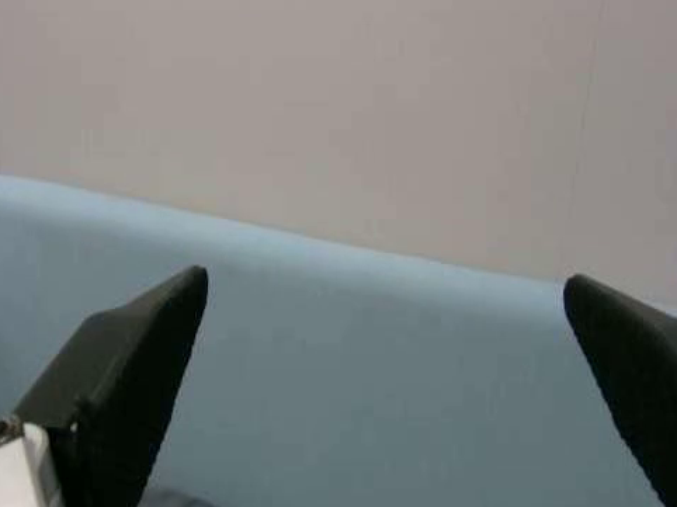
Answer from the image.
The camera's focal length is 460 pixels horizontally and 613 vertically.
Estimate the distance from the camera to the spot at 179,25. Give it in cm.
85.6 centimeters.
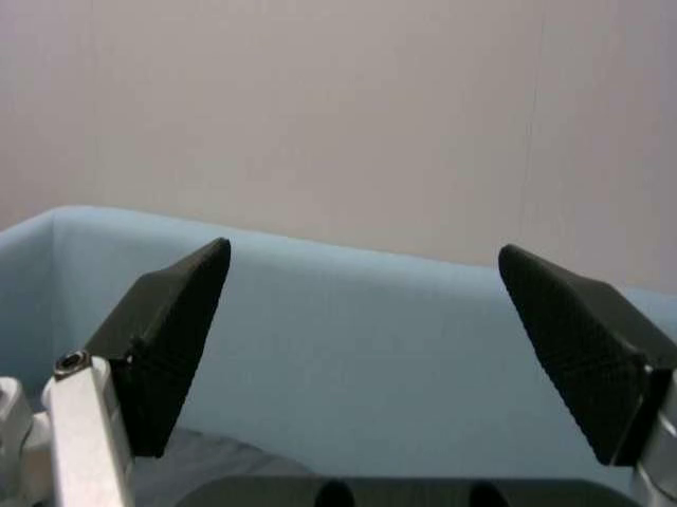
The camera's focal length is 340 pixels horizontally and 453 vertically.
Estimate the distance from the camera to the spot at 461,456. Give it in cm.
69.6 centimeters.
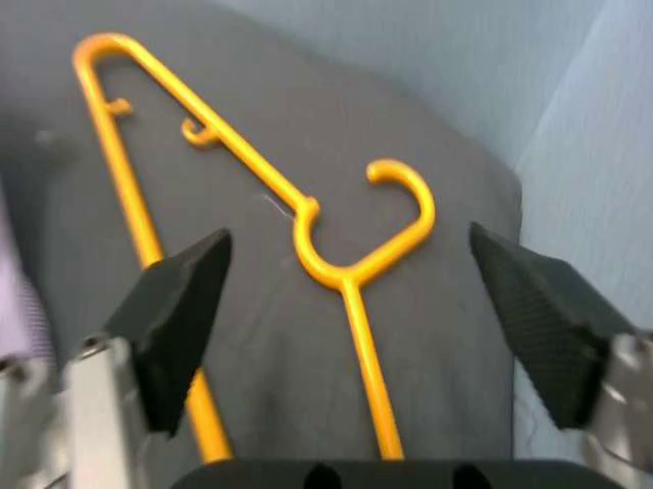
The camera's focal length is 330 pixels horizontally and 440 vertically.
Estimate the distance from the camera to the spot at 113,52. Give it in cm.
28.4 centimeters.
